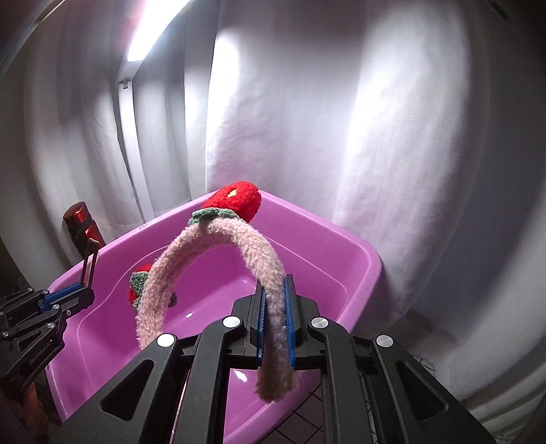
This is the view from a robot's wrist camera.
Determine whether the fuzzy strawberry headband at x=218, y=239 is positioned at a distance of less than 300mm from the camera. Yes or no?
yes
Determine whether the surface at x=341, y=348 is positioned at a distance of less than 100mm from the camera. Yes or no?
yes
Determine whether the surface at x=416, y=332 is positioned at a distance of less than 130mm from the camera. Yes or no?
no
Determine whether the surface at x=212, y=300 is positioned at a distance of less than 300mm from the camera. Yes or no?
no
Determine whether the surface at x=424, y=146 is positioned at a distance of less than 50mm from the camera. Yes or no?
no
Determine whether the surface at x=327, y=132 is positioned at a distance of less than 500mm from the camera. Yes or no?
yes
